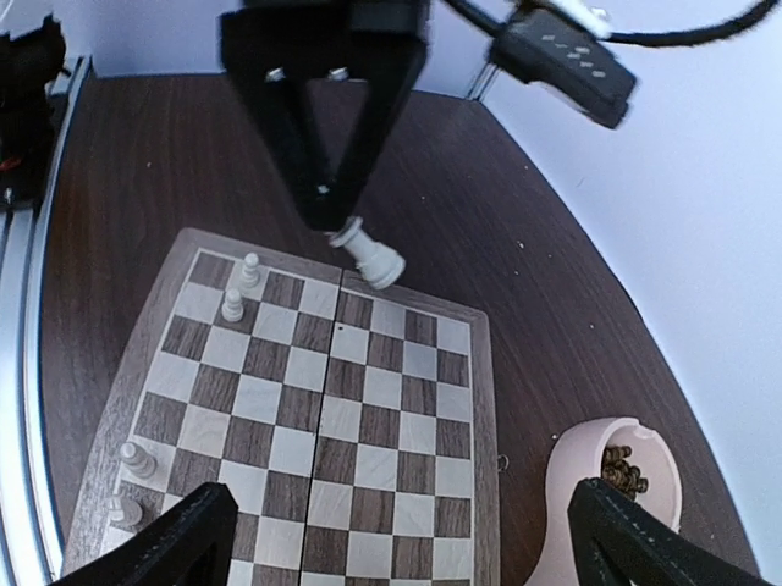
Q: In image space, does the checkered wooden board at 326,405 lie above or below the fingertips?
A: Above.
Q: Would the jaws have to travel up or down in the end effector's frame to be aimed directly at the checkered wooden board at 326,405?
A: Down.
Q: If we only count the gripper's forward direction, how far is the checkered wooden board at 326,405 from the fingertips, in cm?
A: Approximately 15.8cm.
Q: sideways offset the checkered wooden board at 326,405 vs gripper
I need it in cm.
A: 5.1cm to the left.
